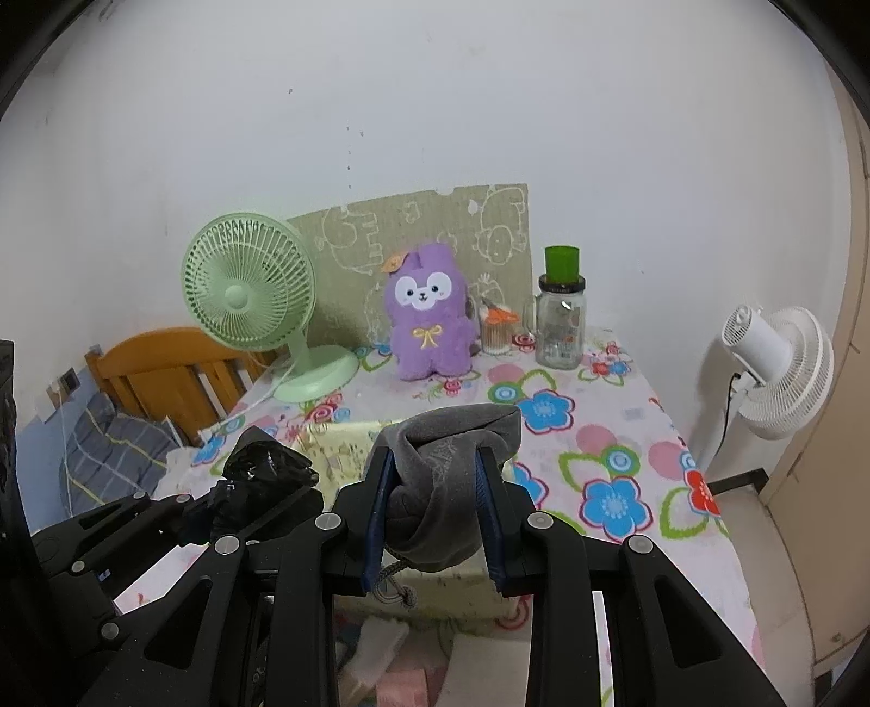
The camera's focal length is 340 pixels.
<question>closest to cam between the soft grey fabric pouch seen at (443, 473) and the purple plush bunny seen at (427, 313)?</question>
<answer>the soft grey fabric pouch</answer>
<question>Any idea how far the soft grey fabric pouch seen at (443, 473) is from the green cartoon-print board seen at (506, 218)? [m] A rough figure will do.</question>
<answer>~0.52 m</answer>
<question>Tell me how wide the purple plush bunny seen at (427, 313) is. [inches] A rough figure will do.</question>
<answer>~5 in</answer>
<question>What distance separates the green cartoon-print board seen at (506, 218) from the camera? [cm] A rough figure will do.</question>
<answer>~52 cm</answer>
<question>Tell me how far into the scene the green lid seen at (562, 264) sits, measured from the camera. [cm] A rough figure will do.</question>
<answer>~43 cm</answer>
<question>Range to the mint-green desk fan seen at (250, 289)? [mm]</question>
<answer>~387 mm</answer>
